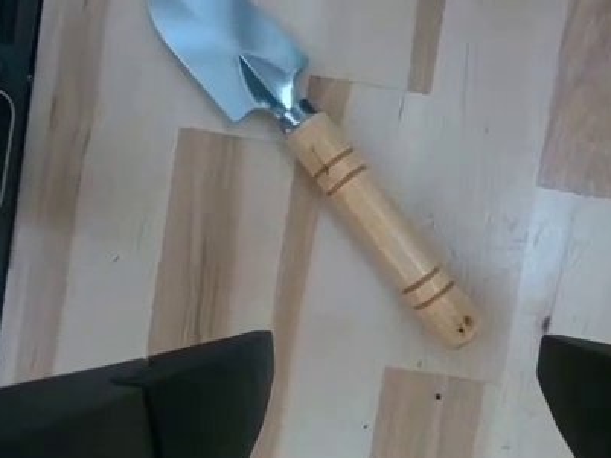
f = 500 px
The range from the camera to the wooden-handled trowel is 0.170 metres.
From one end to the other, the wooden handle is roughly 0.092 metres.
The width of the wooden handle is 0.016 metres.
The wooden handle has a depth from the camera of 0.169 metres.
The 3D distance between the wooden handle @ 438,298 and the wooden-handled trowel @ 241,57 comes to 0.108 metres.
